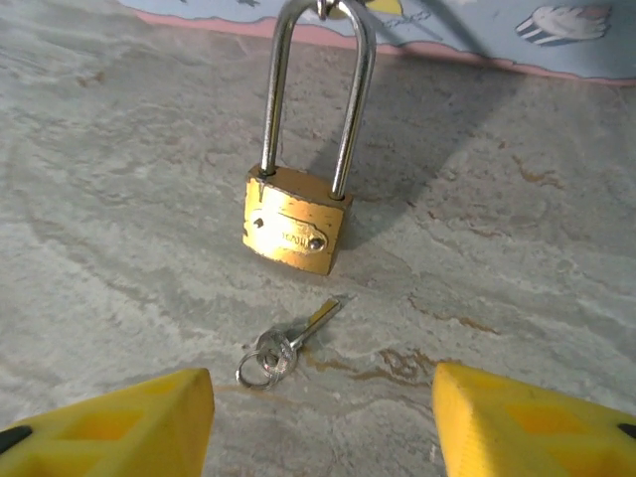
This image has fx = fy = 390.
camera range to point <43, 192> (meters): 0.149
depth reading for point <454, 299> (meters): 0.118
point <196, 171> distance from point <426, 46> (meters): 0.083
point <196, 171> distance from viewpoint (meters): 0.134
point <393, 59> observed depth (meters): 0.117
nearest to cam (point <426, 46>|point <22, 261>): point <426, 46>
